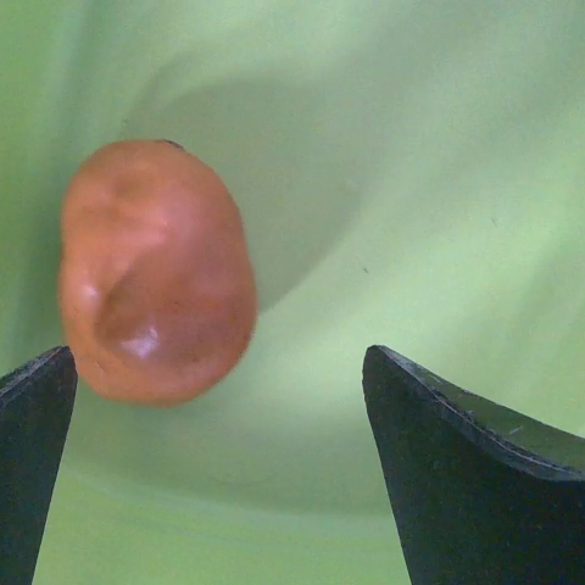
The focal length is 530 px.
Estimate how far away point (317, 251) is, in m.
0.214
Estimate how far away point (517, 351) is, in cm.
23.9
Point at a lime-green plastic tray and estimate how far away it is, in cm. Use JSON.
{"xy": [492, 183], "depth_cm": 21.6}
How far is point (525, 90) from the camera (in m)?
0.206
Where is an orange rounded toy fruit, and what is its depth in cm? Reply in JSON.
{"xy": [156, 287], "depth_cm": 15.4}
